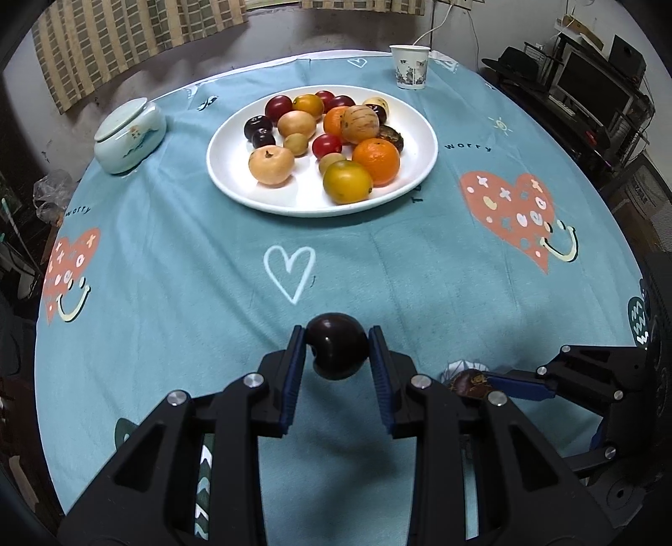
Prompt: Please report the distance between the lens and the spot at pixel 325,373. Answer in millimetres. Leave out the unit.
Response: 113

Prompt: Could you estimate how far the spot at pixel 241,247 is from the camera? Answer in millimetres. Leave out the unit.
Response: 214

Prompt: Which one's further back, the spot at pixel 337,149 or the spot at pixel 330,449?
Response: spot at pixel 337,149

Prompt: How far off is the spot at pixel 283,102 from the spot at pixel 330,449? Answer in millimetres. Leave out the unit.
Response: 361

